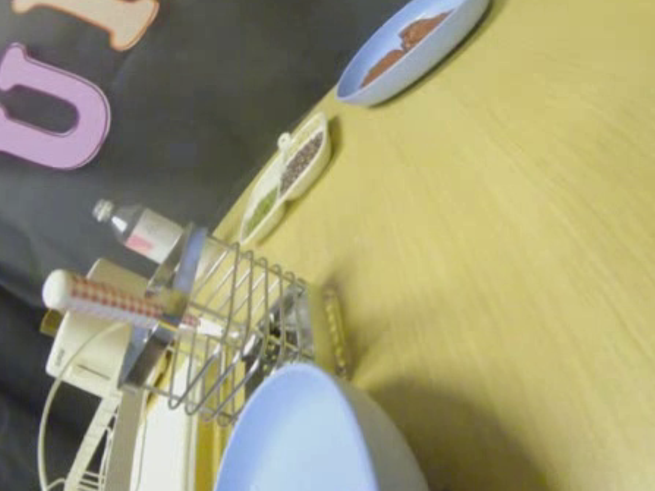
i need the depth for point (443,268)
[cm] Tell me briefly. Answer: Point (443,268) appears at a camera distance of 23.0 centimeters.
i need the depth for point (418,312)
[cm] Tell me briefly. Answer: Point (418,312) appears at a camera distance of 22.5 centimeters.
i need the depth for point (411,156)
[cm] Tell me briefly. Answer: Point (411,156) appears at a camera distance of 33.7 centimeters.
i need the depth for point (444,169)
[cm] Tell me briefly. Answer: Point (444,169) appears at a camera distance of 28.9 centimeters.
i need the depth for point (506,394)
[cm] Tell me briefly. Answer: Point (506,394) appears at a camera distance of 15.7 centimeters.
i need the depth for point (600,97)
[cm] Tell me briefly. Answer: Point (600,97) appears at a camera distance of 21.1 centimeters.
